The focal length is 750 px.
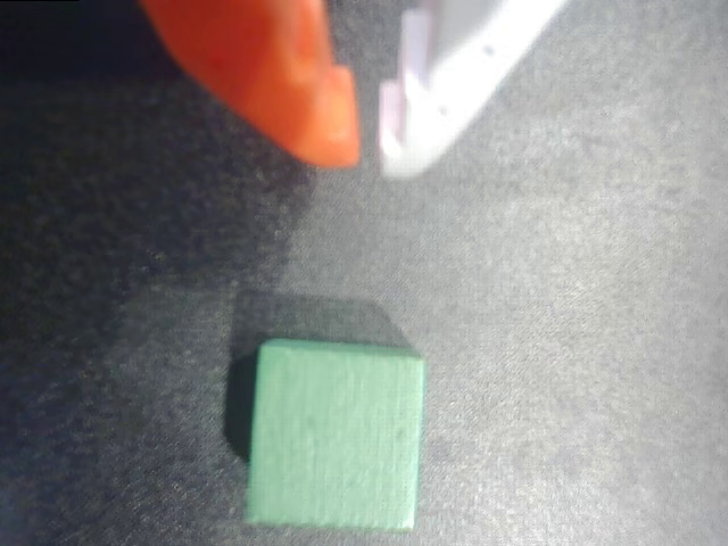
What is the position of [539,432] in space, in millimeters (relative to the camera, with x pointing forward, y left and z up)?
(120, -24, -26)

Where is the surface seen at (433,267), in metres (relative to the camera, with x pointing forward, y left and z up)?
(0.119, -0.007, 0.000)

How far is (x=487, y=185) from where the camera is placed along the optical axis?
0.120 m

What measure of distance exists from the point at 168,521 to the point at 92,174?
0.056m

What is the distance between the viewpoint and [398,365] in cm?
10.6

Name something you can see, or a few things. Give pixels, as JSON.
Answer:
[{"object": "green cube", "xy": [336, 435]}]

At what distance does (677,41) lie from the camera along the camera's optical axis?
12.3 centimetres

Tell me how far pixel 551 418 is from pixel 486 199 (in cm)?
3.7

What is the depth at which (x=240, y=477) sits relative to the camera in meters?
0.117

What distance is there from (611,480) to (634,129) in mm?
58

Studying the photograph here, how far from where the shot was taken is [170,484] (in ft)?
0.381

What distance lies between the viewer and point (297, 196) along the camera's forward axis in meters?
0.117

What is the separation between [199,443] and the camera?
0.114 meters

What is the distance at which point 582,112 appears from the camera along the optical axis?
12.2 centimetres

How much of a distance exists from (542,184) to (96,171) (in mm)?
71
